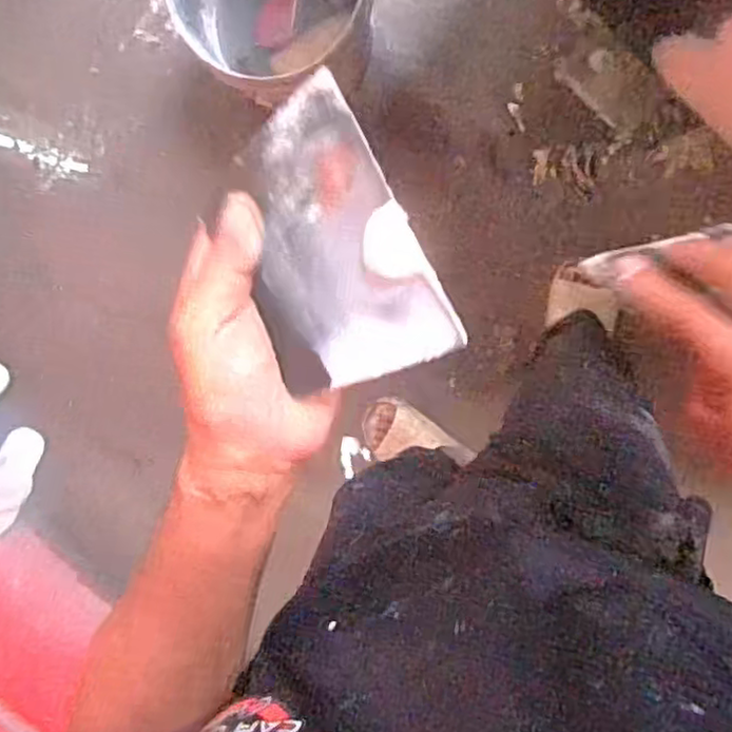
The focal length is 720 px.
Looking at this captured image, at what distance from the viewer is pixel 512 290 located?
1345mm

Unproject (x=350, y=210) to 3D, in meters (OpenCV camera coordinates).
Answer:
(-0.007, -0.064, 0.297)

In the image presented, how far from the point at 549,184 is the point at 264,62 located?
541 mm

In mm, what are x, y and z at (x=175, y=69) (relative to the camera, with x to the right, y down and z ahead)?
(-371, -574, 1394)

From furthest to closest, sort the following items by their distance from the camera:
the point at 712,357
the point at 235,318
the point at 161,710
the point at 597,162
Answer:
the point at 597,162 → the point at 161,710 → the point at 712,357 → the point at 235,318

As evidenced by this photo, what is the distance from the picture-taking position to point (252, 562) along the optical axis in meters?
0.37

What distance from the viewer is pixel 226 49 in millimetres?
1213

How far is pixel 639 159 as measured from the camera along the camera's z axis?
1.29 m

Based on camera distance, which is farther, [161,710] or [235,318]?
[161,710]

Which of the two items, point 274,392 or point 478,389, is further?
point 478,389

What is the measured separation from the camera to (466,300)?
1357mm

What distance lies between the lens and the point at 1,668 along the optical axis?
4.427 ft

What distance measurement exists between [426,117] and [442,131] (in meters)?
0.04

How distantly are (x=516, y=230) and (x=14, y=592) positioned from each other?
1189mm

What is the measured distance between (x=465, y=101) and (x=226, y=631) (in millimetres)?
1166

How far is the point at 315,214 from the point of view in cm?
30.6

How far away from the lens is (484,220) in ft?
4.41

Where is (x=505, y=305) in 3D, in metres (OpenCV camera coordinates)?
(0.260, -0.112, 1.351)

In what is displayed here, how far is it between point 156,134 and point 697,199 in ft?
3.36

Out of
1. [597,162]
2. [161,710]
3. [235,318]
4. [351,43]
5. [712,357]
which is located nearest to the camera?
[235,318]

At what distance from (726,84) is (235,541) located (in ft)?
3.87

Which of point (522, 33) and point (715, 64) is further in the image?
point (522, 33)

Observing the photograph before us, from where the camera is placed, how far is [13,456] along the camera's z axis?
1.36 metres
